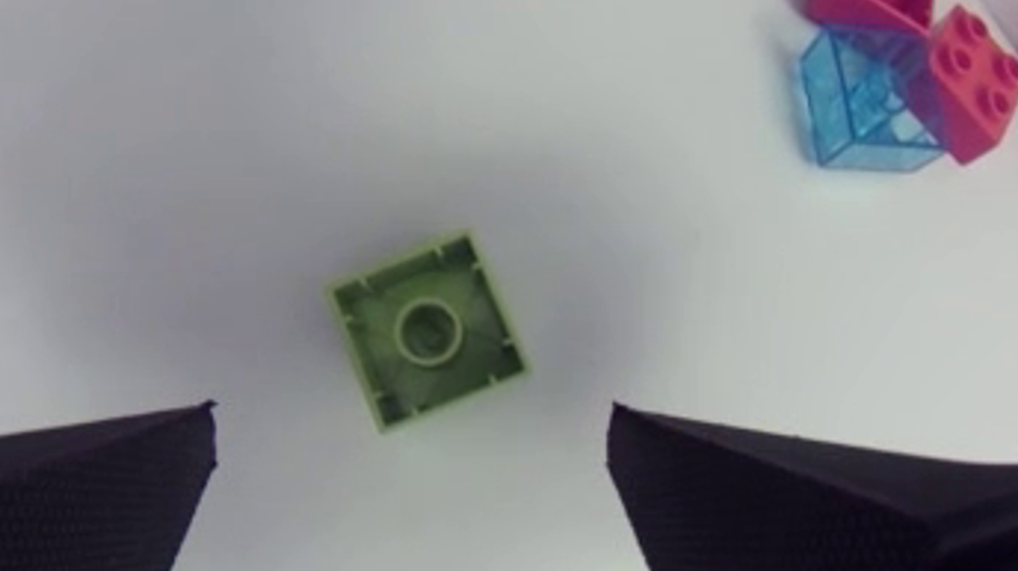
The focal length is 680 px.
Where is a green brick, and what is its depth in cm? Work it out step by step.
Position in the image: (418, 312)
Edge pixels: (352, 359), (497, 300)
Size in the image = sqrt((497 - 352)**2 + (359 - 300)**2) = 157 px
Real size ~ 3.1 cm
Distance from the camera = focal length * real size / size in the image = 680 * 3.1 / 157 = 13.4 cm
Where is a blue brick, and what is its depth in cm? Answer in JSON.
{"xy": [865, 63], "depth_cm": 13.2}
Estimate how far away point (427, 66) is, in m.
0.17
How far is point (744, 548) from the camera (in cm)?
6.3
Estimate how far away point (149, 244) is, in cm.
16.3
